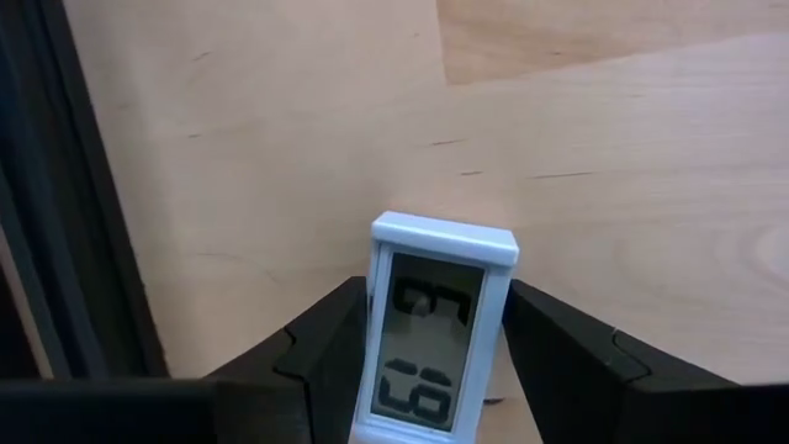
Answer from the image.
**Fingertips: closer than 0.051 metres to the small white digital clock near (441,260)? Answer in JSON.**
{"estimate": true}

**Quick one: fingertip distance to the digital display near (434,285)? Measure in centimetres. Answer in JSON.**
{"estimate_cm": 1.7}

